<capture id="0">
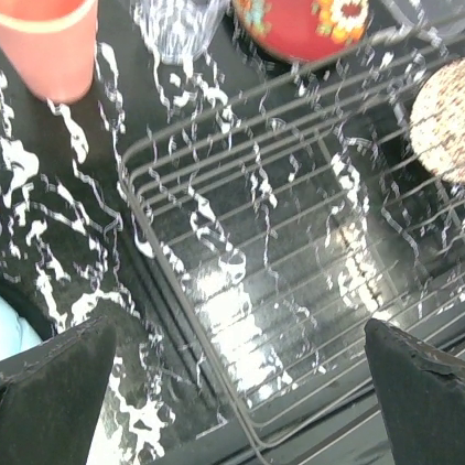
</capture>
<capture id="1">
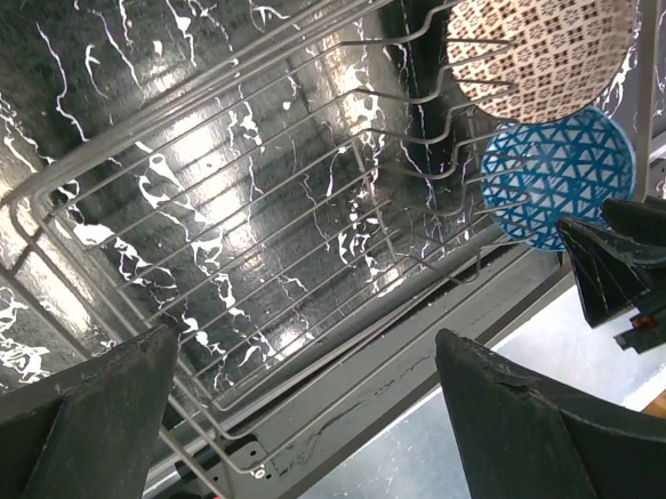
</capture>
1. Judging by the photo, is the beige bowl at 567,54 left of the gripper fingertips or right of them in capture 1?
Right.
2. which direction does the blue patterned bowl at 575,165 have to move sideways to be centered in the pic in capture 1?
Left.
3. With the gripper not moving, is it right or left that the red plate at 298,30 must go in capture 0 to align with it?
Left.
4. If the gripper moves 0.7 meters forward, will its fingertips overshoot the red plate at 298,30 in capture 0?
Yes.
